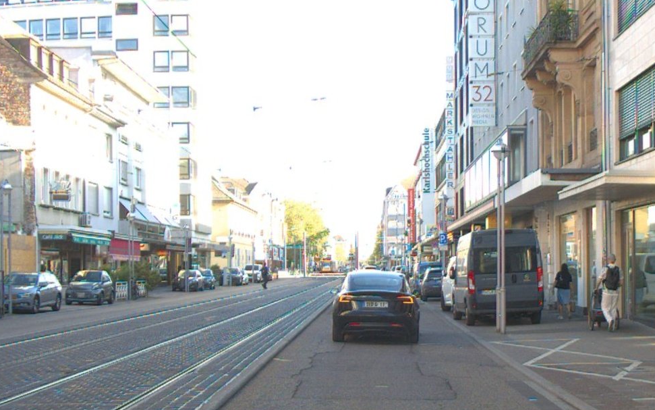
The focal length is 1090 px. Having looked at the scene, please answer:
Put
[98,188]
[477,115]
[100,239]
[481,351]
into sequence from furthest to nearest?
1. [98,188]
2. [100,239]
3. [477,115]
4. [481,351]

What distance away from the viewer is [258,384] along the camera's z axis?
46.2ft

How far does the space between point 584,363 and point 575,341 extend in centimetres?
431

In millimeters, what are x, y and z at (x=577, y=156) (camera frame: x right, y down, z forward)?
(7941, -1485, 34381)

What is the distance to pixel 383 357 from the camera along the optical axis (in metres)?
18.2

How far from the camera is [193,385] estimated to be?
13221 millimetres

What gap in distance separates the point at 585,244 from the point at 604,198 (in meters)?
2.99

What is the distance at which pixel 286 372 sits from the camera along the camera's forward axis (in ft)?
50.9

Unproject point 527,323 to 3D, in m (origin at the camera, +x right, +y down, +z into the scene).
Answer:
(5.01, 2.82, 26.96)

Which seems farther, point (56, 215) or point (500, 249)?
point (56, 215)

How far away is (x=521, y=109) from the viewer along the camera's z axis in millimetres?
46787

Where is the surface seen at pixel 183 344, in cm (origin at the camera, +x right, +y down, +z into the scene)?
(-260, 241, 1982)

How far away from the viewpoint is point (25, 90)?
181ft

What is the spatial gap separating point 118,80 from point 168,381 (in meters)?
68.0

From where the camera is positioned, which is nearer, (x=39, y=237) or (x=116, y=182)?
(x=39, y=237)

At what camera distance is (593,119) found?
32758 millimetres

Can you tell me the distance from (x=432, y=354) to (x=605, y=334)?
17.3 ft

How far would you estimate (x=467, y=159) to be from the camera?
233ft

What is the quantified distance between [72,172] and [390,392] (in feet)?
164

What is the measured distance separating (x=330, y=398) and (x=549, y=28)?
2312 cm

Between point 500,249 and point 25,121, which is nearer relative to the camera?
point 500,249

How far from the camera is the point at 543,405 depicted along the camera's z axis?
1197 centimetres

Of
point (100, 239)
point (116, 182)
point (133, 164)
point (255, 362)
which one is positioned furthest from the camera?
point (133, 164)
